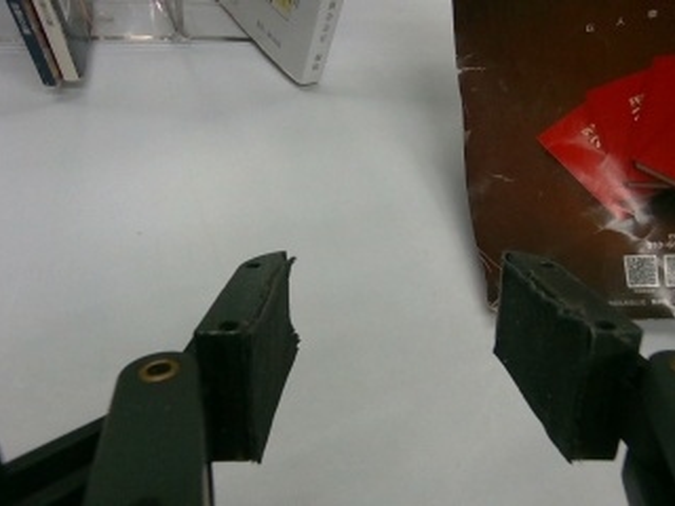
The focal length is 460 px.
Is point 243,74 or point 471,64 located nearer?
point 471,64

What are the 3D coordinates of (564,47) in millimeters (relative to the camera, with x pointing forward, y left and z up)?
(209, -107, 97)

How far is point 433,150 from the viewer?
0.278 m

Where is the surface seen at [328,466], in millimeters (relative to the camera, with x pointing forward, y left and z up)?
(158, 3, -74)

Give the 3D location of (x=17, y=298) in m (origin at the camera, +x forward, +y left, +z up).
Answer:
(0.172, 0.117, -0.017)

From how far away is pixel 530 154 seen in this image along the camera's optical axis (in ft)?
0.726

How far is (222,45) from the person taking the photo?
29.7 centimetres

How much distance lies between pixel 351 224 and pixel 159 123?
0.114 m

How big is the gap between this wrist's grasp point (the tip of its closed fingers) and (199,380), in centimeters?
5.9

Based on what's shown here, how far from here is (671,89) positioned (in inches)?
7.67

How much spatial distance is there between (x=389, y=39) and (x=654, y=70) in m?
0.201

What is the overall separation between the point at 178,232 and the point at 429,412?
0.427ft

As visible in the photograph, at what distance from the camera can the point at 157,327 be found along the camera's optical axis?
176mm

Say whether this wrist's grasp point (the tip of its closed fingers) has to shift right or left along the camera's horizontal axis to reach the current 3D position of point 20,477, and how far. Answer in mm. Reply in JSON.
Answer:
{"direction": "left", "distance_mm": 55}

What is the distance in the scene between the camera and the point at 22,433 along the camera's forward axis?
14.6cm

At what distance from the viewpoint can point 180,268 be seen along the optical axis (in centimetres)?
19.3

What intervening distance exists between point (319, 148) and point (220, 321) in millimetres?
196

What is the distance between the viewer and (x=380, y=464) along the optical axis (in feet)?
0.532

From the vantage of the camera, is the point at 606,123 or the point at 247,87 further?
the point at 247,87

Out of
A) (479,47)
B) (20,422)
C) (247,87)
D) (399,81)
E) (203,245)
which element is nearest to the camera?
(20,422)

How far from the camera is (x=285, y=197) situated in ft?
0.753

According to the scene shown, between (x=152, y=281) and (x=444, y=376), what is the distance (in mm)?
125

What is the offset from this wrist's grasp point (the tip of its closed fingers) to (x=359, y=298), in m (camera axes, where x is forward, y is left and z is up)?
(0.090, 0.005, -0.012)

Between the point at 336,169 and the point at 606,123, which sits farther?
the point at 336,169

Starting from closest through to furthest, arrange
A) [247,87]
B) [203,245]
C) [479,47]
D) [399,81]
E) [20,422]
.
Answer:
[20,422] < [203,245] < [479,47] < [247,87] < [399,81]

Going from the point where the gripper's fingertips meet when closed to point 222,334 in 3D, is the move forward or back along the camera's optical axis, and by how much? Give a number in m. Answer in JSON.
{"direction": "back", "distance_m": 0.043}

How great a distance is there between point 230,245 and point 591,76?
7.23 inches
